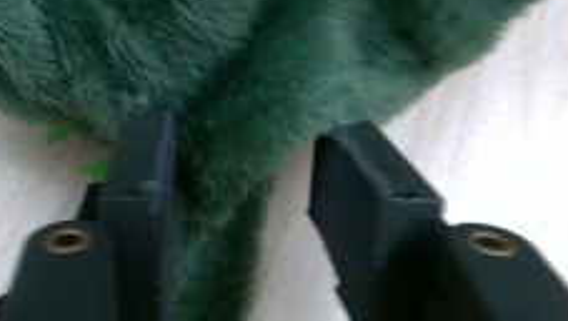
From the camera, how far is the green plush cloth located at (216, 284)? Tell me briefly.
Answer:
The green plush cloth located at (216, 284) appears at a camera distance of 111mm.
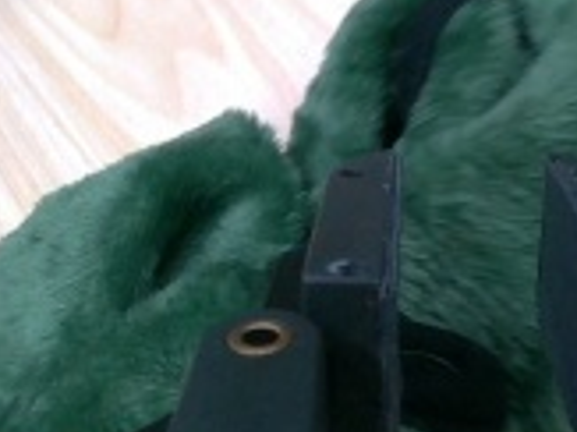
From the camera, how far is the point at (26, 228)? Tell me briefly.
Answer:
The point at (26, 228) appears at a camera distance of 150mm.
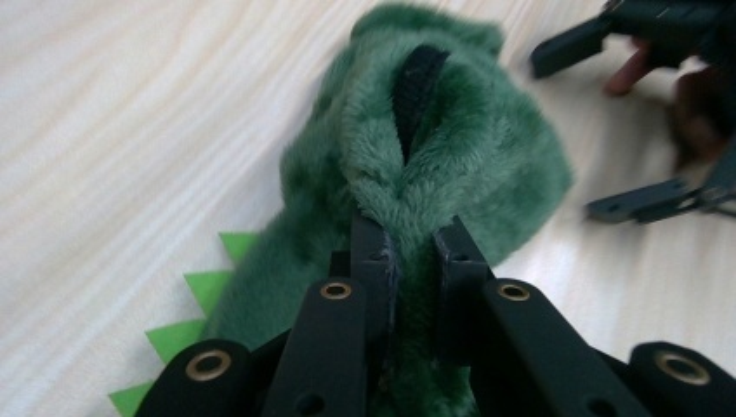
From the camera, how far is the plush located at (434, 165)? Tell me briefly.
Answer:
The plush located at (434, 165) appears at a camera distance of 93mm.
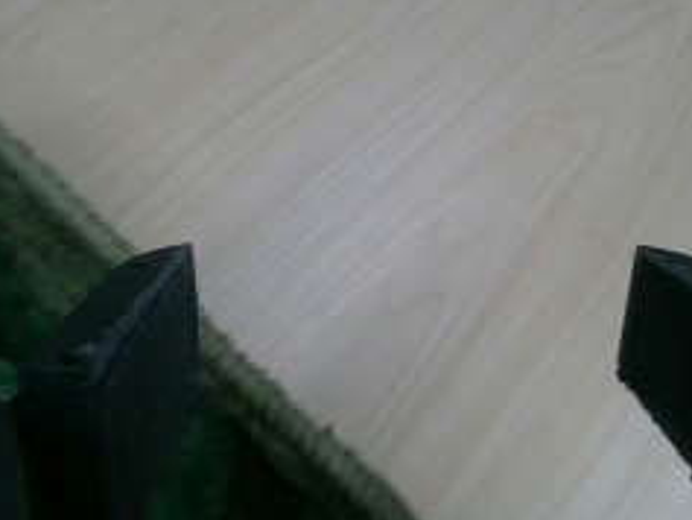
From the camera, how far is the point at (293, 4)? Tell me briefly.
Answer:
The point at (293, 4) appears at a camera distance of 355mm.
